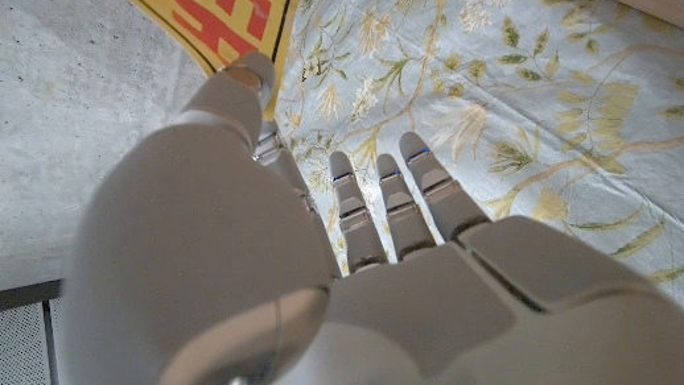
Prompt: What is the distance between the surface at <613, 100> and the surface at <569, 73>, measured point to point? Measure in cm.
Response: approx 6.3 centimeters

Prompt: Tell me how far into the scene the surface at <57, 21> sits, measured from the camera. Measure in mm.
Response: Roughly 706 millimeters.

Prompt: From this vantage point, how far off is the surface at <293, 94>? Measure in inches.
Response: The depth is 34.6 inches.

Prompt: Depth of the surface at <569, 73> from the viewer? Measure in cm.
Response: It's roughly 41.8 centimeters from the lens.

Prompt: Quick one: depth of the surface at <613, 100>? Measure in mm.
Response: Approximately 384 millimeters.

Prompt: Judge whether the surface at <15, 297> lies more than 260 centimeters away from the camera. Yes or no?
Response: No

